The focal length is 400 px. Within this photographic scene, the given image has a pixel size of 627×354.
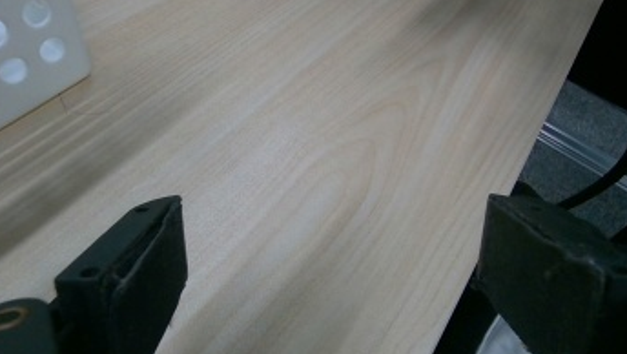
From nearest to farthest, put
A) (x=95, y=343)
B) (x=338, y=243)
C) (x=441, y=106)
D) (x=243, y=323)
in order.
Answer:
(x=95, y=343)
(x=243, y=323)
(x=338, y=243)
(x=441, y=106)

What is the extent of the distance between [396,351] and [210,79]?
0.13 meters

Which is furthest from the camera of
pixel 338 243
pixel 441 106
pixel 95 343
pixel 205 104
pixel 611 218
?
pixel 611 218

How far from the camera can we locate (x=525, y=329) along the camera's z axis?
7.7 cm

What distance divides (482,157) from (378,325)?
94 millimetres

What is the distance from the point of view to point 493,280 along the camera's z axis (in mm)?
88

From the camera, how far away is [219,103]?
16.9cm

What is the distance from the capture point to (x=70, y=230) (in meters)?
0.13

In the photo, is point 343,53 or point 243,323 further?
point 343,53

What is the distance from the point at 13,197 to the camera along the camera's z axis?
0.425ft

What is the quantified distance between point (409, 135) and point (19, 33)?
15.0cm

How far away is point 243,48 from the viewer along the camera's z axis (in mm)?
190

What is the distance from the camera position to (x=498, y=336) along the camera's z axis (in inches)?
8.42

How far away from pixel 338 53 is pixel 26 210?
0.15 metres

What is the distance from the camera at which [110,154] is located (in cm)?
14.6

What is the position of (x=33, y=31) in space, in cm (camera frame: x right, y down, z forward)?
(-9.2, -4.8, 12.8)

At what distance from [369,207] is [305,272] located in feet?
0.12

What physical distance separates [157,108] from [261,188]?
56mm

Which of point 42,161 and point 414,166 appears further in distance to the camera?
point 414,166

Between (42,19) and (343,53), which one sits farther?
(343,53)

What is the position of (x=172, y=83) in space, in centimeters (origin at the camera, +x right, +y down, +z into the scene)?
(-6.1, -4.0, 17.0)

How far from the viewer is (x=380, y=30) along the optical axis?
218mm

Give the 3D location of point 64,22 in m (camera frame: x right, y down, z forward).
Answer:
(-0.086, -0.053, 0.135)
